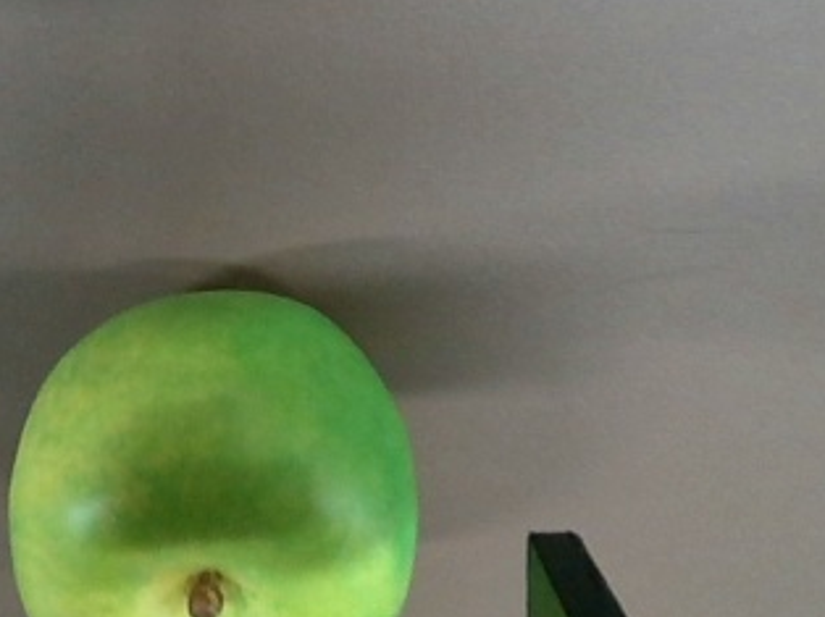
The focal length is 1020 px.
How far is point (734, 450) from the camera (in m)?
0.241
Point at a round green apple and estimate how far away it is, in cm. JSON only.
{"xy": [216, 489], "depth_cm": 17.4}
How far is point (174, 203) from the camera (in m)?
0.223
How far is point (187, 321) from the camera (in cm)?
19.7
